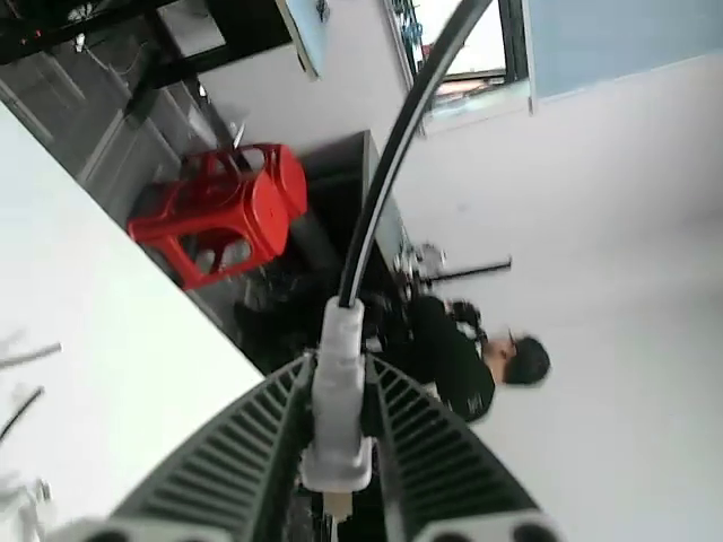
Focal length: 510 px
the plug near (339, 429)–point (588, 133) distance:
2.73 meters
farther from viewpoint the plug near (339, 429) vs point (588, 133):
Point (588, 133)
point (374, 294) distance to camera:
2.42 meters
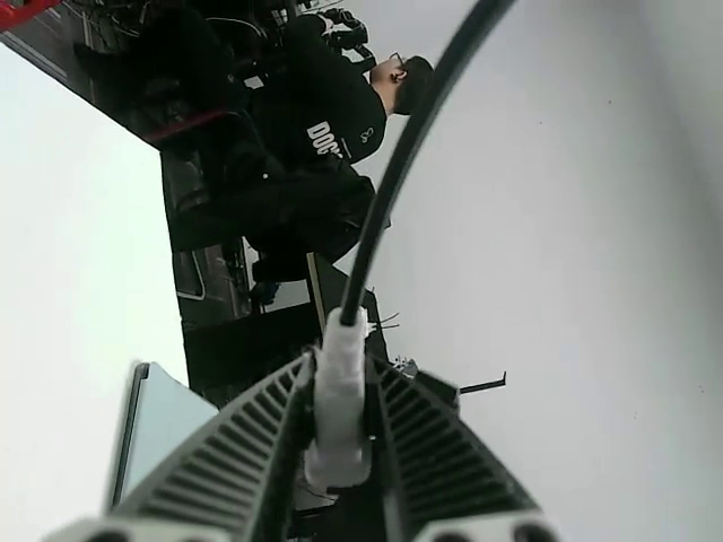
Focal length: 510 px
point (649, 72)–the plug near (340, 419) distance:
3.02 meters
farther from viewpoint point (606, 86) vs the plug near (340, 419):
Point (606, 86)
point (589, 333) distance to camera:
2.42 meters
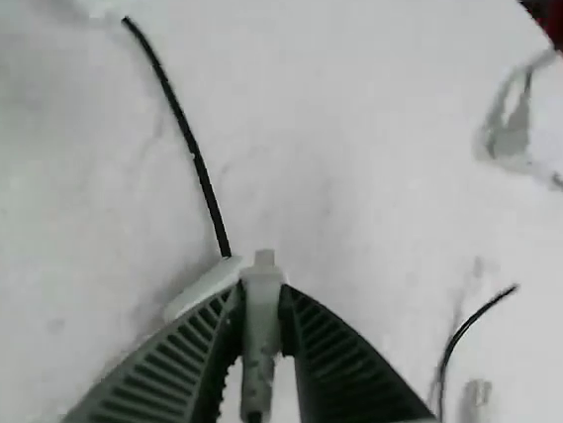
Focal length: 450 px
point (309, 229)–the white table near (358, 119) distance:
0.09 meters
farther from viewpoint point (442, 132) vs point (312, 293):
Point (442, 132)
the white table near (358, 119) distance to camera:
0.31 meters
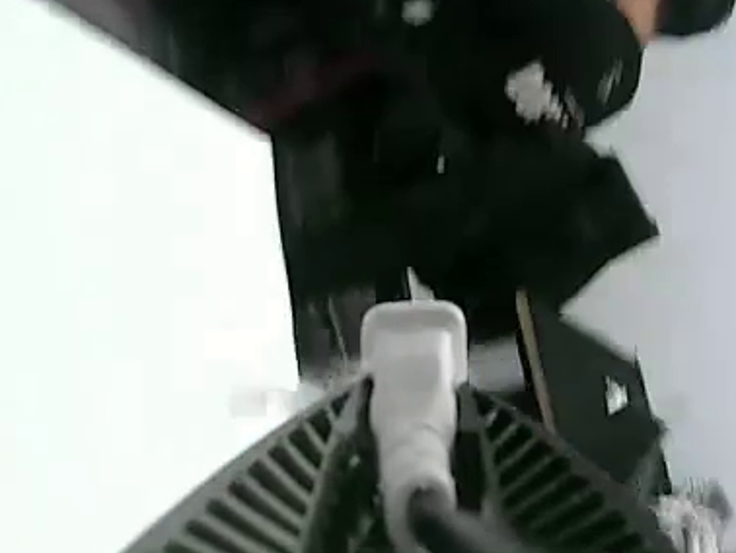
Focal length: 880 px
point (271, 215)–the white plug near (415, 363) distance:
0.73 meters
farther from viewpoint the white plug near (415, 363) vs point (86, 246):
Point (86, 246)
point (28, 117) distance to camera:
0.60 meters
